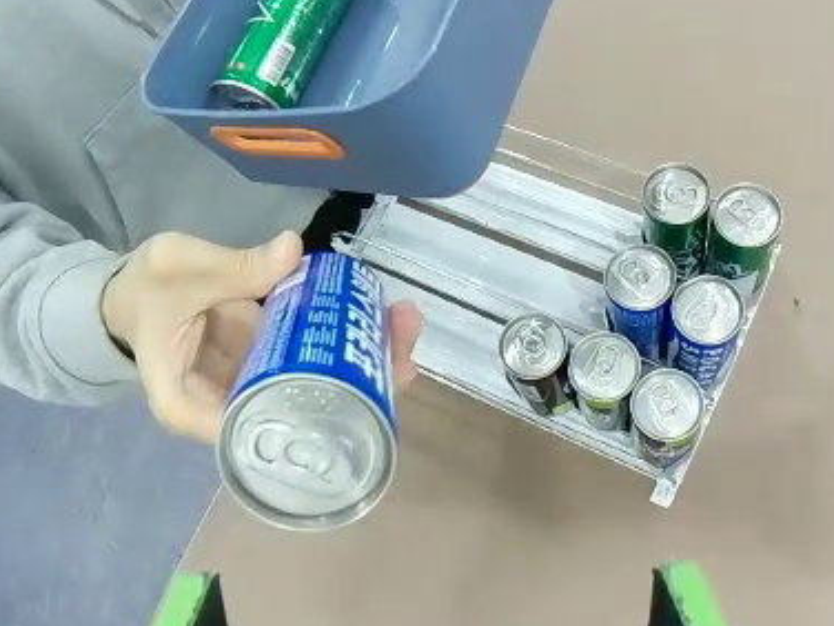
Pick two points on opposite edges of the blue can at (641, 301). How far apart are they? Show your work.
Real size ≈ 4.4 cm
Edges: (606, 297), (668, 305)
Size in the image = √((668 − 606)² + (305 − 297)²) = 63 px
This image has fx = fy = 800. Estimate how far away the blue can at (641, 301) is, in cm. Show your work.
Distance from the camera = focal length × real size ÷ size in the image = 800 × 4.4 ÷ 63 = 55.9 cm
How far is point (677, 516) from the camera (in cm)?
62.9
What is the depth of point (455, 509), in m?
0.674
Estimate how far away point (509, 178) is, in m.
0.760
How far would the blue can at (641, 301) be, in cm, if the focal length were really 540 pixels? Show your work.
Distance from the camera = focal length × real size ÷ size in the image = 540 × 4.4 ÷ 63 = 37.7 cm
